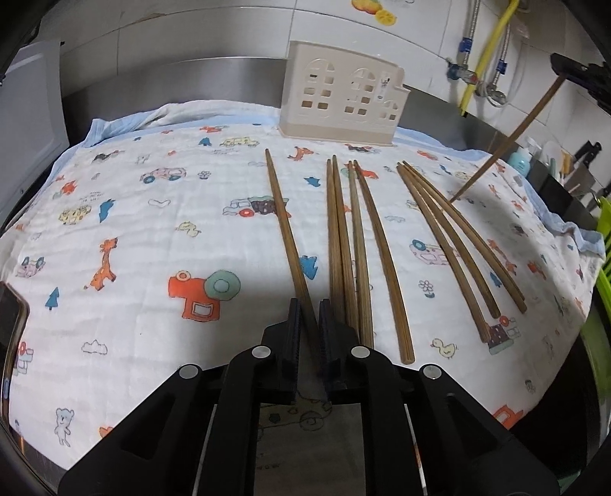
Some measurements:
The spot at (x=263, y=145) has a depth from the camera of 27.4cm.
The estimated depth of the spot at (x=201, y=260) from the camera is 14.1cm.
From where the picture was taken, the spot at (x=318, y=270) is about 15.2cm away.
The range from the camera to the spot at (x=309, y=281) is 14.5cm.
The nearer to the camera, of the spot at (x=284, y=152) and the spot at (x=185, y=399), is the spot at (x=185, y=399).
